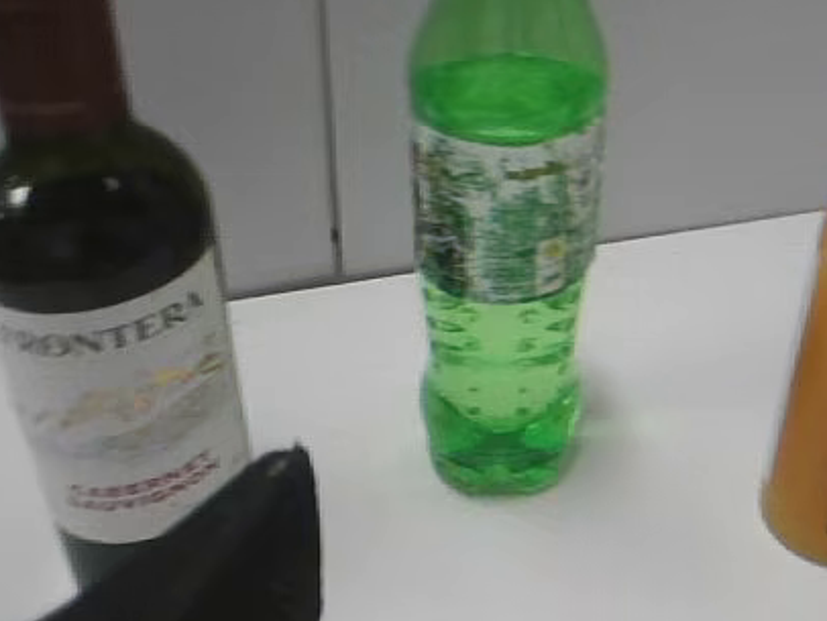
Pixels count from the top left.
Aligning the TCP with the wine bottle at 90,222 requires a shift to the left.
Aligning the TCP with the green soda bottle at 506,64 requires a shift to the left.
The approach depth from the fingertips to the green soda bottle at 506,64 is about 22 cm.
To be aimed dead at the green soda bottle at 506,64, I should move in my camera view up.
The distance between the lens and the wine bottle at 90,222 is 27 cm.
